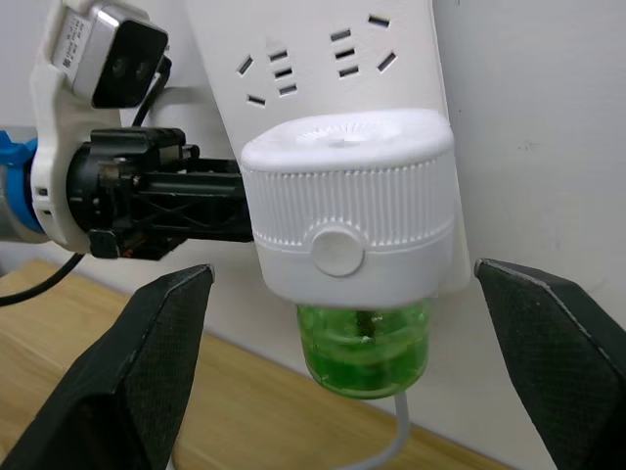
Question: Check whether the distance from the camera to the heater at <351, 230> exceeds 10 centimetres.
Answer: no

Question: Can you tell if point <263, 374> is closer to the camera than point <429, 250>?
Answer: no

Question: Point <152, 445> — depth?
Answer: about 6.6 centimetres

Question: How long would a straight line from the heater at <351, 230> to point <263, 374> be?
Answer: about 31.9 centimetres

Question: camera distance: point <19, 352> less than point <117, 68>?
Answer: no

